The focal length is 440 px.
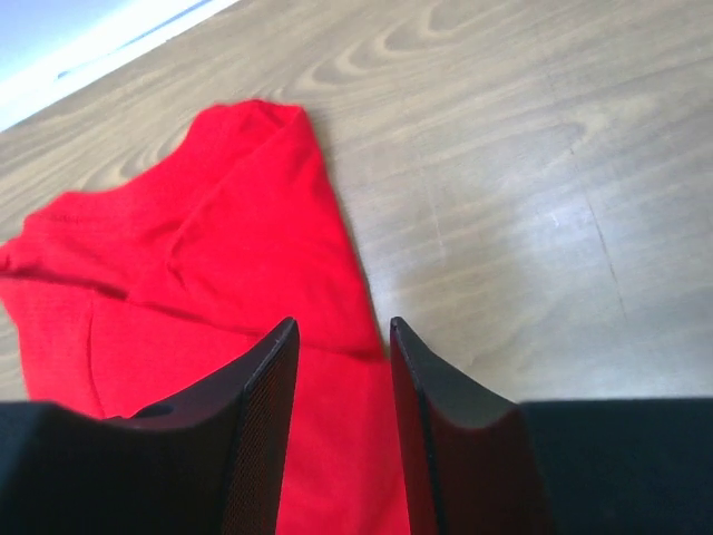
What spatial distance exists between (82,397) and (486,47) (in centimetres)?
30.8

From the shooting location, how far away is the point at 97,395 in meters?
0.27

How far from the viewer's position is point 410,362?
0.10 meters

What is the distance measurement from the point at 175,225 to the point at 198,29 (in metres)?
0.12

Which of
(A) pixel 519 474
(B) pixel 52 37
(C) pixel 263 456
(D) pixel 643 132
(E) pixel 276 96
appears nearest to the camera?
(A) pixel 519 474

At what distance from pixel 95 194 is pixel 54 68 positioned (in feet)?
0.30

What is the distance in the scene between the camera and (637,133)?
19.4 centimetres

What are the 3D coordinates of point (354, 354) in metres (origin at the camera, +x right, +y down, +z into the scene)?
(-0.003, 0.045, 0.233)

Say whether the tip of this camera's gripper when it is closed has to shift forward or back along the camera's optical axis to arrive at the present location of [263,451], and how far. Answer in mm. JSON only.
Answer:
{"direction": "back", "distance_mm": 53}

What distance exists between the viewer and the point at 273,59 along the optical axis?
240mm

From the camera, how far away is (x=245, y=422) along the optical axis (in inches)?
3.23

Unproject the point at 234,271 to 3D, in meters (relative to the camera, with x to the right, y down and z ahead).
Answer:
(-0.070, 0.001, 0.246)

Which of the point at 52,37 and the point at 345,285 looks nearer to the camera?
the point at 345,285

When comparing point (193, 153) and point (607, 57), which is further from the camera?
point (193, 153)

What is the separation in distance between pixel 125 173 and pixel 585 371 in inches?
11.20

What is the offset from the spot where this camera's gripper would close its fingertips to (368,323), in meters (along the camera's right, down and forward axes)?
(0.011, 0.008, 0.080)

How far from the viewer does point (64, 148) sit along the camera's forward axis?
11.22 inches

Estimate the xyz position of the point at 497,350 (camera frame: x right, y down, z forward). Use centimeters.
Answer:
(6.8, 4.0, 21.7)

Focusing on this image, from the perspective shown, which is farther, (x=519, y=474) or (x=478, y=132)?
(x=478, y=132)

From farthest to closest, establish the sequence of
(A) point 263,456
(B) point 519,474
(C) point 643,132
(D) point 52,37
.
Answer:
(D) point 52,37, (C) point 643,132, (A) point 263,456, (B) point 519,474

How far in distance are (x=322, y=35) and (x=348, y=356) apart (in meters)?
0.17

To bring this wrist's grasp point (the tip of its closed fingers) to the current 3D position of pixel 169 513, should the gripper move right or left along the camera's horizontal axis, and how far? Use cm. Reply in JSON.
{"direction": "left", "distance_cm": 1.9}

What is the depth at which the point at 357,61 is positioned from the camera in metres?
0.23

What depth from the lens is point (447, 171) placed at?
0.716 feet

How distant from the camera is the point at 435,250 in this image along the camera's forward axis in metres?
0.22

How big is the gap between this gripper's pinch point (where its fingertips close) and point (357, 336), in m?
0.08

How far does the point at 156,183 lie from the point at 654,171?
0.26 meters
